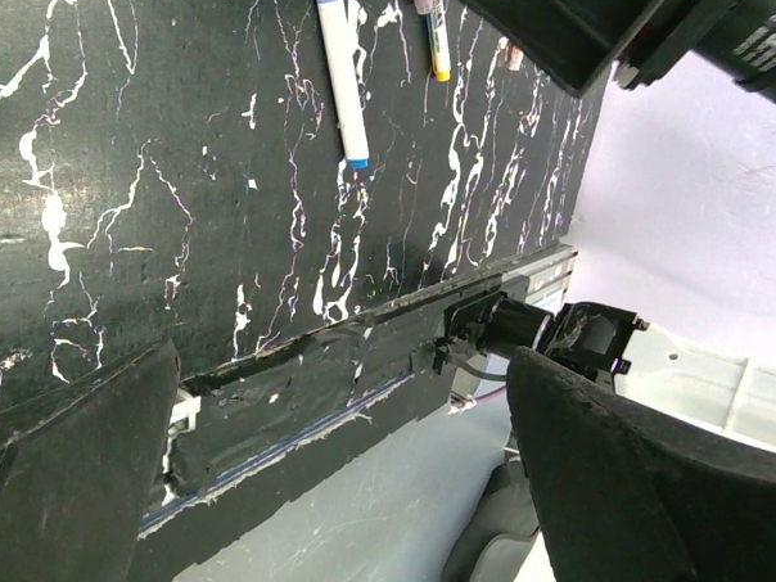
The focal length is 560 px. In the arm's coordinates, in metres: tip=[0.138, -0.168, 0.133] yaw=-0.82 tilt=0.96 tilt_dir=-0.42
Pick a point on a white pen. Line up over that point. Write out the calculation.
White pen: at (341, 68)
Spot straight below the gripper: (91, 229)
Offset right in the picture ≈ 0.149 m
Offset up in the picture ≈ 0.037 m
Picture right, in the arm's axes = (cos(yaw), sin(yaw)) = (cos(-0.82), sin(-0.82)) = (0.682, -0.731)
Picture up, in the arm's axes = (-sin(yaw), cos(yaw)) = (0.731, 0.682)
Move = offset right × picture right + offset up × picture up = 0.149 × (0.682, -0.731) + 0.037 × (0.731, 0.682) = (0.129, -0.084) m
Goal = tip + move = (0.138, -0.168) + (0.129, -0.084) = (0.267, -0.252) m
Distance to move = √(0.129² + (-0.084)²) = 0.154 m
Lined up before the move (within 0.02 m)? 0.154 ≥ 0.02, so no
